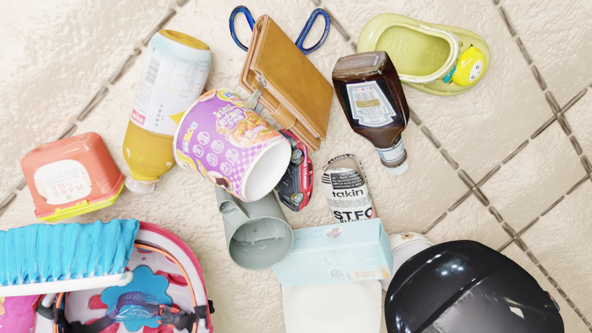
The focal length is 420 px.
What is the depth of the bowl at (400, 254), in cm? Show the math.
Endpoints: (382, 289), (431, 242)
True size ≈ 11.3 cm
Apparent size = sqrt((431 - 382)^2 + (289 - 242)^2) = 68 px
Depth = focal length * true size / apparent size = 420 * 11.3 / 68 = 69.8 cm
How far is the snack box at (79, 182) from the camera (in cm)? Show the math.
Endpoints: (32, 200), (122, 174)
True size ≈ 10.7 cm
Apparent size = sqrt((122 - 32)^2 + (200 - 174)^2) = 94 px
Depth = focal length * true size / apparent size = 420 * 10.7 / 94 = 47.8 cm
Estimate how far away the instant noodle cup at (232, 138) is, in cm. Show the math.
Endpoints: (182, 115), (285, 172)
True size ≈ 13.3 cm
Apparent size = sqrt((285 - 182)^2 + (172 - 115)^2) = 118 px
Depth = focal length * true size / apparent size = 420 * 13.3 / 118 = 47.3 cm
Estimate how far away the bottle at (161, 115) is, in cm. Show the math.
Endpoints: (185, 34), (141, 194)
True size ≈ 18.8 cm
Apparent size = sqrt((185 - 141)^2 + (194 - 34)^2) = 166 px
Depth = focal length * true size / apparent size = 420 * 18.8 / 166 = 47.6 cm
